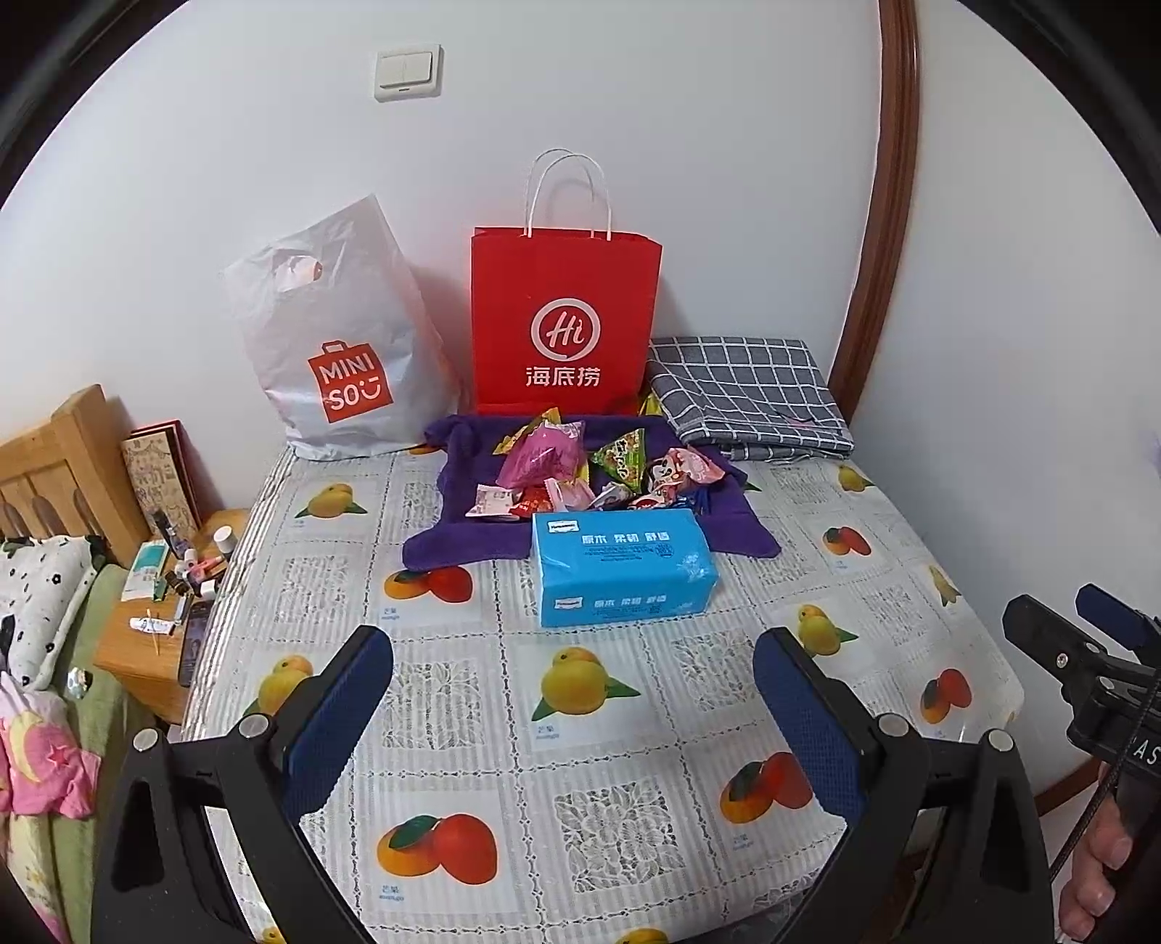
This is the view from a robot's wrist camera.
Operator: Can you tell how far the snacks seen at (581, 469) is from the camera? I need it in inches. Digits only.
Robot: 20.0
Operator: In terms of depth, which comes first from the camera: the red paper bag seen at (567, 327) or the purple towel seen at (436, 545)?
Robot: purple towel
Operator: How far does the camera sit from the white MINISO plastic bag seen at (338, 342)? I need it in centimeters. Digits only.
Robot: 43.1
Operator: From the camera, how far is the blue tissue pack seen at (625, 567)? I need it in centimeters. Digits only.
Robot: 36.3
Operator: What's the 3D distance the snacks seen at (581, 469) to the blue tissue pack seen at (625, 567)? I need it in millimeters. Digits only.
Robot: 174
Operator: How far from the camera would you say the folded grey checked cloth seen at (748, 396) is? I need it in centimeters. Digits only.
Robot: 64.5
